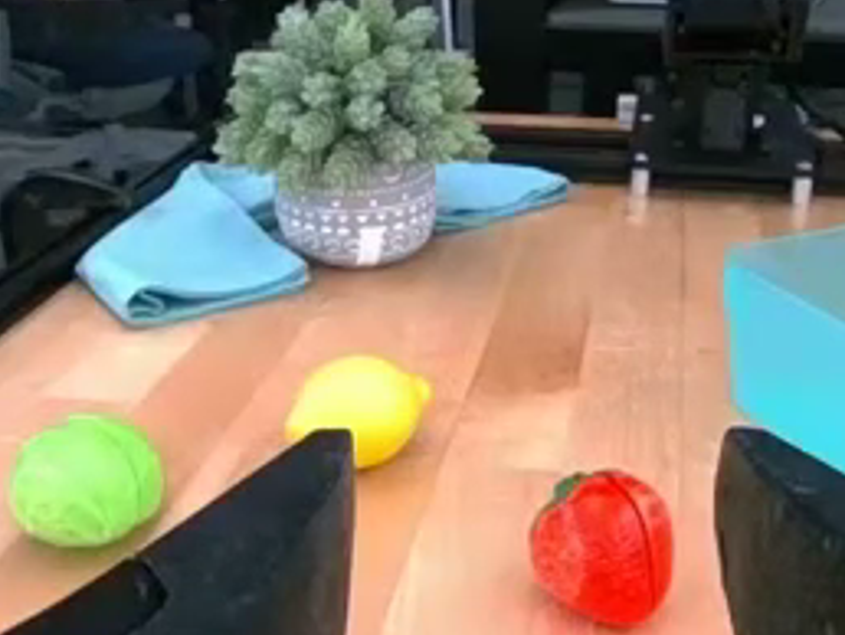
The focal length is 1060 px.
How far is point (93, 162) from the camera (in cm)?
333.7
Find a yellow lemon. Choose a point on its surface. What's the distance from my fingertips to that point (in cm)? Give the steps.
Where the fingertips would meet: pixel (543, 478), depth ≈ 11.0 cm
Yellow lemon: pixel (358, 397), depth ≈ 40.3 cm
Ahead = object depth - fingertip depth = 40.3 - 11.0 = 29.3 cm
Right of the fingertips ≈ -4.3 cm
Down from the fingertips ≈ 2.1 cm
Distance = √(ahead² + right² + down²) = √(29.3² + (-4.3)² + 2.1²) = 29.7 cm
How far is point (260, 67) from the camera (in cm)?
55.4
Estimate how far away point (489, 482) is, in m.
0.412
